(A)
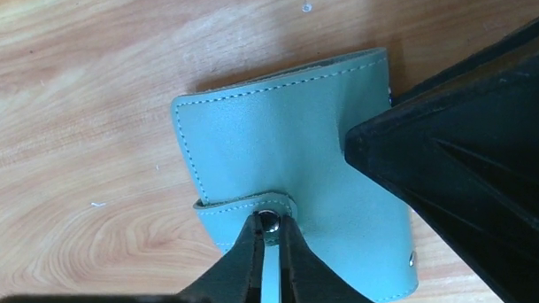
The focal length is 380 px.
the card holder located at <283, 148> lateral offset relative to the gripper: right: 4 mm
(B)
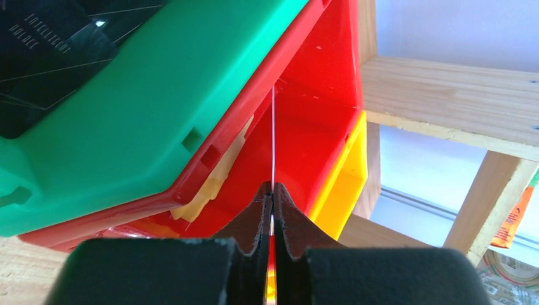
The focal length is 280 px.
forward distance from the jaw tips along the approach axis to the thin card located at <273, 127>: 76 mm
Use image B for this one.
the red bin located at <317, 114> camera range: 221 mm
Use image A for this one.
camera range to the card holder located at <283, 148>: 133 mm
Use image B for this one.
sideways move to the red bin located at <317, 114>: right: 36 mm
